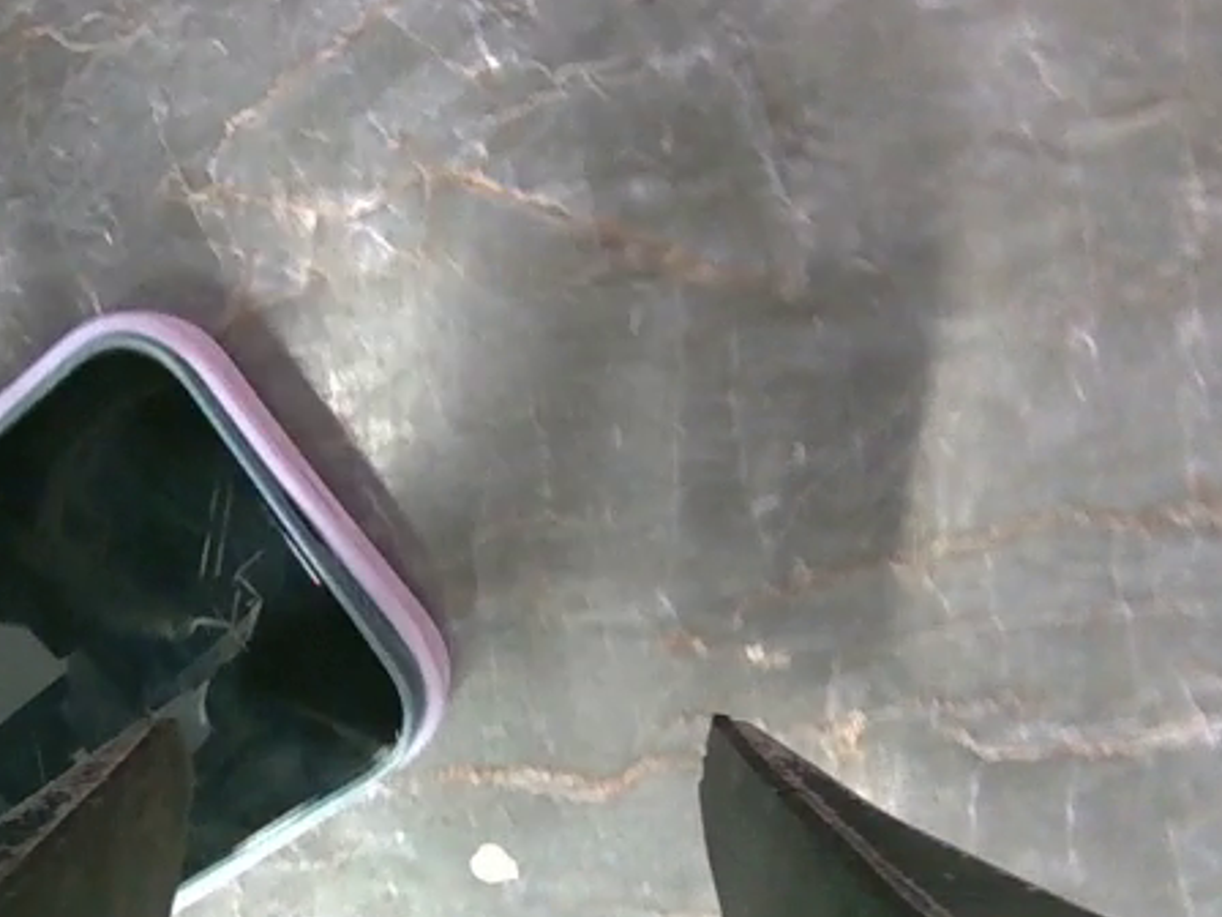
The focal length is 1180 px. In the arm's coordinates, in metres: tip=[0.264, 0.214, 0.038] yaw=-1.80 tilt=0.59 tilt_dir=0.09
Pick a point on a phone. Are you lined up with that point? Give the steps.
Phone: pixel (113, 569)
Going straight down, the gripper lands at: (485, 664)
Offset right in the picture ≈ -0.057 m
Offset up in the picture ≈ 0.014 m
Picture right, in the arm's axes = (cos(yaw), sin(yaw)) = (cos(-1.80), sin(-1.80)) = (-0.227, -0.974)
Picture up, in the arm's axes = (-sin(yaw), cos(yaw)) = (0.974, -0.227)
Move = offset right × picture right + offset up × picture up = -0.057 × (-0.227, -0.974) + 0.014 × (0.974, -0.227) = (0.027, 0.052) m
New position = tip + move = (0.264, 0.214) + (0.027, 0.052) = (0.291, 0.266) m
Length of the move = √(0.027² + 0.052²) = 0.059 m
Lined up (within 0.02 m)? 0.059 ≥ 0.02, so no
